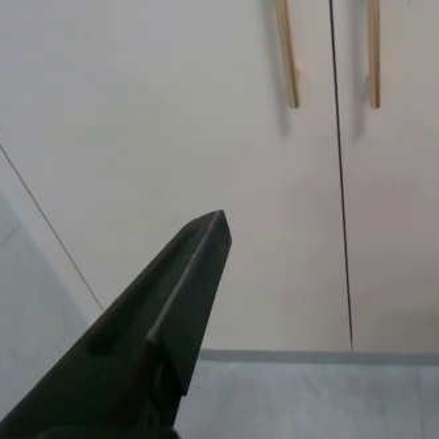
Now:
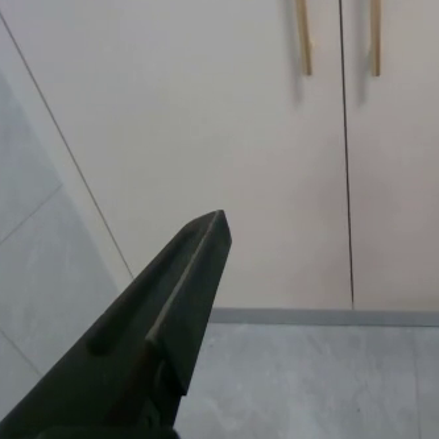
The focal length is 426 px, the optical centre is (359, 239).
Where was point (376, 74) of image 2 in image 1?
[375, 105]
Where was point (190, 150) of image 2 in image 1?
[163, 189]
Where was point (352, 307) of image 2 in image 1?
[351, 349]
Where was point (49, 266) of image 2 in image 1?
[4, 320]
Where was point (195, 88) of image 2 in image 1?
[165, 121]
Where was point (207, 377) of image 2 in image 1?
[193, 424]
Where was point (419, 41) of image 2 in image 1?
[427, 66]
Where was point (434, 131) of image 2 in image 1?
out of view
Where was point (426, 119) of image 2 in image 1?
[434, 153]
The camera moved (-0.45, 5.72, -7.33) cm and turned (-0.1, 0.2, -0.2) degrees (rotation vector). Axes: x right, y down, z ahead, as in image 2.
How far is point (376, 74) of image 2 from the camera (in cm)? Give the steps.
Match in image 1: (375, 105)
Lens distortion: small
With the camera's turn undone = (375, 105) rotated by (0.1, -0.2, 0.2) degrees = (374, 104)
Parallax in y = 104 − 74 = 30 px
Pixels from centre = 104 − 239 = -135 px
Depth = (focal length × move down − pixels from centre × move ahead) / parallax = (426 × 5.72 − (-135) × (-7.33)) / 30 = (2436.72 − 989.55) / 30 = 1447.17 / 30 = 48.2 cm
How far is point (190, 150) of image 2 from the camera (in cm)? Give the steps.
Match in image 1: (163, 189)
Lens distortion: small
With the camera's turn undone = (163, 189) rotated by (0.1, -0.2, 0.2) degrees = (161, 187)
Parallax in y = 187 − 150 = 37 px
Pixels from centre = 187 − 239 = -52 px
Depth = (focal length × move down − pixels from centre × move ahead) / parallax = (426 × 5.72 − (-52) × (-7.33)) / 37 = (2436.72 − 381.16) / 37 = 2055.56 / 37 = 55.6 cm
